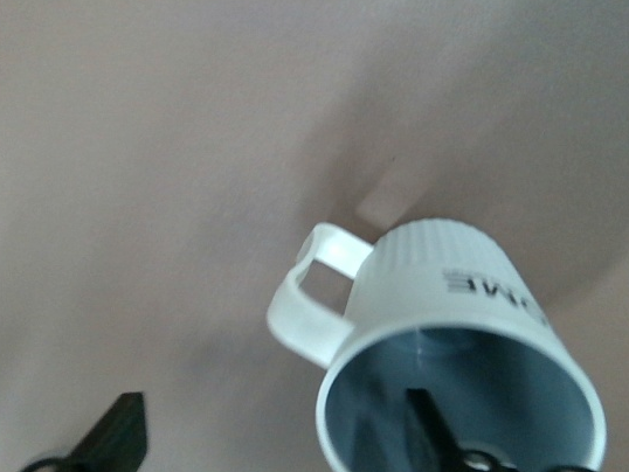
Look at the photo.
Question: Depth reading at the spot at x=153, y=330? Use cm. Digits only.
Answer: 26.4

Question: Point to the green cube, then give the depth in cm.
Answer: not in this picture

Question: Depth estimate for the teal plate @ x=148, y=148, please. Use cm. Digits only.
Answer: teal plate not visible

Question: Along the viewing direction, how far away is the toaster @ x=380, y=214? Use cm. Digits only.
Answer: not found

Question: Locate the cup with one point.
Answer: x=457, y=338

